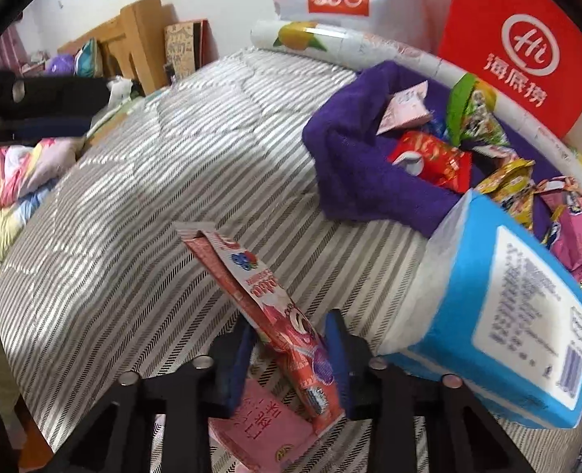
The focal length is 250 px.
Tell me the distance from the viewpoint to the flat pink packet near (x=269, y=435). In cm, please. 8.3 cm
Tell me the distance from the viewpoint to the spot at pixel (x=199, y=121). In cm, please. 22.1 cm
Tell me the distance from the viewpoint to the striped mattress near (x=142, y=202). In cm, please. 17.1 cm
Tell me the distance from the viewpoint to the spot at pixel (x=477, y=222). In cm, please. 9.4 cm
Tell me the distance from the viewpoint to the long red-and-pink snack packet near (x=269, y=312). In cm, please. 10.0 cm
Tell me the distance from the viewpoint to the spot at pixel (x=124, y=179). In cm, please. 18.6 cm
